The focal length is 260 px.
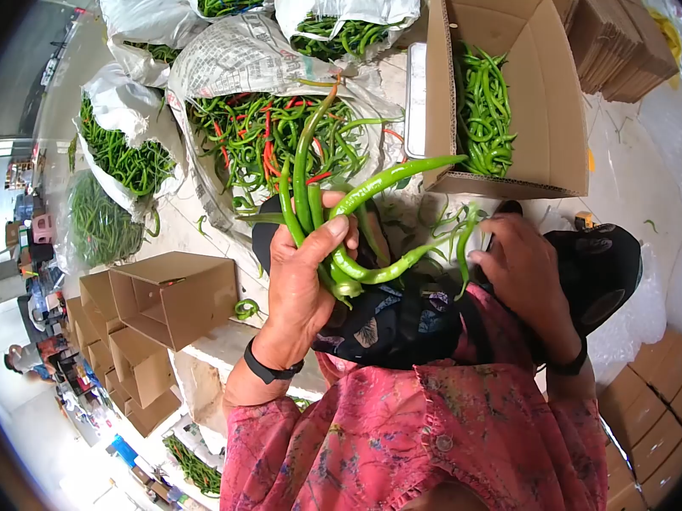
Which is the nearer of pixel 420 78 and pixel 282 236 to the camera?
pixel 282 236

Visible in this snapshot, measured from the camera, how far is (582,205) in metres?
0.515

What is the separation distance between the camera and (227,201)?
2.587ft

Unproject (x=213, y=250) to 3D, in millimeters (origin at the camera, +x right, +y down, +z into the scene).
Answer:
(-457, -12, 866)

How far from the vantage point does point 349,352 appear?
379 mm

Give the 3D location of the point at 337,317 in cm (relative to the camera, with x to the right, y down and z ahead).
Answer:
(-0.5, 8.8, 36.4)

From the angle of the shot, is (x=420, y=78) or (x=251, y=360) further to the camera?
(x=420, y=78)

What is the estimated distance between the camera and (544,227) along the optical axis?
0.530 meters

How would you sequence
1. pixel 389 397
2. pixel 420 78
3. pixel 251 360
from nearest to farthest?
pixel 389 397 → pixel 251 360 → pixel 420 78

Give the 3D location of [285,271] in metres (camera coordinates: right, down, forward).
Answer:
(-0.046, 0.013, 0.215)

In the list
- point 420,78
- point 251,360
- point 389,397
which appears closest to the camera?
point 389,397

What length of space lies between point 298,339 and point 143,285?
96.3 cm

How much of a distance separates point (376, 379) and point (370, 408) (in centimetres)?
4.1

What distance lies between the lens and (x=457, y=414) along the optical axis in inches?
7.72

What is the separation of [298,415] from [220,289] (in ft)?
2.004

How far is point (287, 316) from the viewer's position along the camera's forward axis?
0.740ft

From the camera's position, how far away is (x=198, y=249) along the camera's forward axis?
0.894 m

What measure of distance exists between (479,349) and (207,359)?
715 mm

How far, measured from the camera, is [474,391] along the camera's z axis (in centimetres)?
21.8

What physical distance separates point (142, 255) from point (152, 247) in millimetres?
158

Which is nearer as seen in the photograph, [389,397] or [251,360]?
[389,397]

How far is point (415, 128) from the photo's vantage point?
54.2 cm

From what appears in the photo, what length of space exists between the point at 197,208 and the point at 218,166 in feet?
0.580
